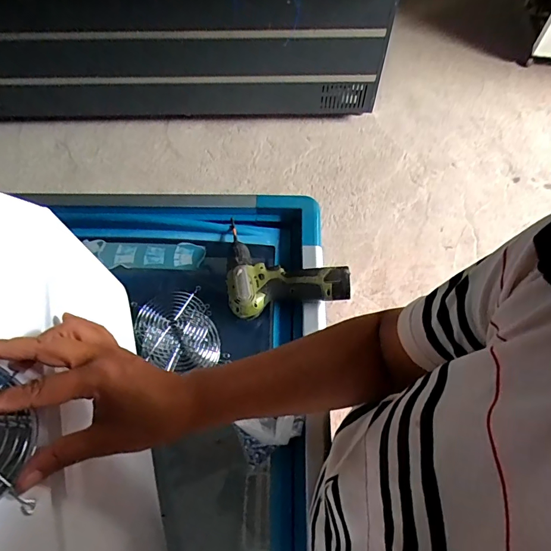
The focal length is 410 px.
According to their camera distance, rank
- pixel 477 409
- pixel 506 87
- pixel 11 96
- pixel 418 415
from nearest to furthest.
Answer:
1. pixel 477 409
2. pixel 418 415
3. pixel 11 96
4. pixel 506 87

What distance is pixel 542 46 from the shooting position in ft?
6.964

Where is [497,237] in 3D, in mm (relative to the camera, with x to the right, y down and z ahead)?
(957, -166, 1750)

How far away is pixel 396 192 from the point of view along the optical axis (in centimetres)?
184.0

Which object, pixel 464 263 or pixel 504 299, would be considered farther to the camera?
pixel 464 263

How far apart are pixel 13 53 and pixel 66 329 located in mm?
1679

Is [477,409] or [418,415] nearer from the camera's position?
[477,409]

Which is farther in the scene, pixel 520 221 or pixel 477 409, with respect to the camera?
pixel 520 221

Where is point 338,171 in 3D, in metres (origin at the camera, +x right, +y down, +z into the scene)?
(0.300, -0.495, 1.921)

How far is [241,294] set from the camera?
63.1cm

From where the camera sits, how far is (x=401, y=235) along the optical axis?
174.4 centimetres

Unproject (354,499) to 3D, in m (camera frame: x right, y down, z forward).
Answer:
(0.065, 0.186, 0.336)

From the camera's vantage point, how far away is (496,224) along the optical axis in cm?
177.2

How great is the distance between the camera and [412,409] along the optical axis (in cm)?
27.7

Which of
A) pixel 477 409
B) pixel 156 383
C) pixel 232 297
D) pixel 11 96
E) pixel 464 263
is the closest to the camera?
pixel 477 409

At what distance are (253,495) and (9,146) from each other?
200.1 cm

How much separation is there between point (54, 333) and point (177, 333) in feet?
1.045

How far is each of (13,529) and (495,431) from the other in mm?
306

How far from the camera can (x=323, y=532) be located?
0.383 meters

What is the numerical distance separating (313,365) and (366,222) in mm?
1511

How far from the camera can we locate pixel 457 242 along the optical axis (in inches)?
66.98

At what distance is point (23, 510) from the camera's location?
0.272 meters

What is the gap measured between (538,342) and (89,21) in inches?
74.97
